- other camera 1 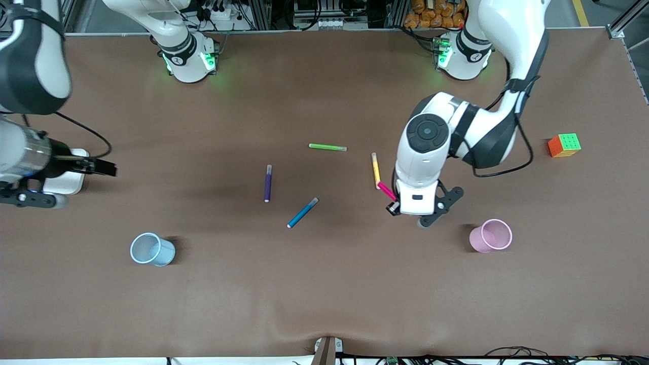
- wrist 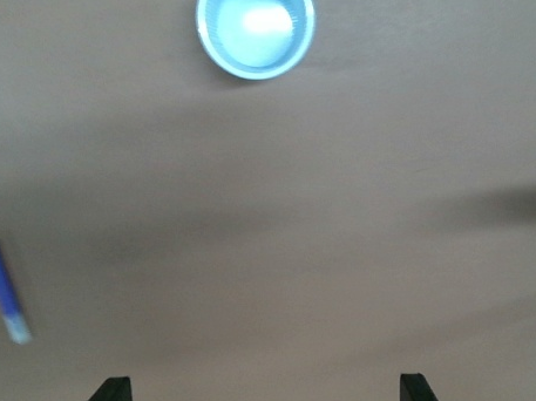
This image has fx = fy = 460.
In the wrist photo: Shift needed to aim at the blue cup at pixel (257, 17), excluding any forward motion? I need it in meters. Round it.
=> left 0.02 m, then up 0.22 m
